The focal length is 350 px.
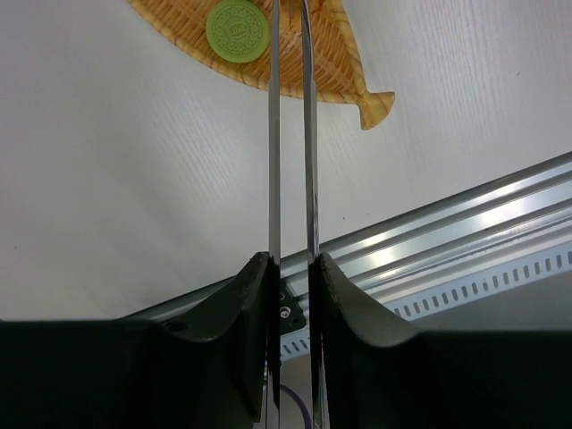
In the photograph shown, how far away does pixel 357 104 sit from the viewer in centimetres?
24.6

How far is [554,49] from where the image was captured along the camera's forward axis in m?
0.272

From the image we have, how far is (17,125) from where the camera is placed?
0.306 m

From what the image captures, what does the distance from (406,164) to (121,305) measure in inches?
13.81

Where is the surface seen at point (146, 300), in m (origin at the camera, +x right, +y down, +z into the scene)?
(-0.168, 0.099, 0.404)

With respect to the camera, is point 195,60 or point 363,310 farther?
point 195,60

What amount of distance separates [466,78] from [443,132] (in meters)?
0.046

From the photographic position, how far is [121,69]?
0.283 metres

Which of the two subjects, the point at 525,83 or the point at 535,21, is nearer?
the point at 535,21

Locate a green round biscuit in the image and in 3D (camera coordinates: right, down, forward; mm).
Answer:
[237,29], at (-38, -131, 246)

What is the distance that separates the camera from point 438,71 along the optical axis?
28.1 cm

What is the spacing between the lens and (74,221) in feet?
1.158

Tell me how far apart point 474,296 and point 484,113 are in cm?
20.5

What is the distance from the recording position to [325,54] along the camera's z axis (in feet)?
0.808

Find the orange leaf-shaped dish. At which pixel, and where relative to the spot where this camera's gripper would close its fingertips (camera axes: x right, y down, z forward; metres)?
(335,54), offset (0.030, -0.131, 0.093)

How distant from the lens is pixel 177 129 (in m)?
0.306

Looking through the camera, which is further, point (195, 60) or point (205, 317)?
point (195, 60)

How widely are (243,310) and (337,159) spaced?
251mm

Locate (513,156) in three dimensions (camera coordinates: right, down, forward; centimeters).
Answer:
(20.2, -5.3, 31.4)
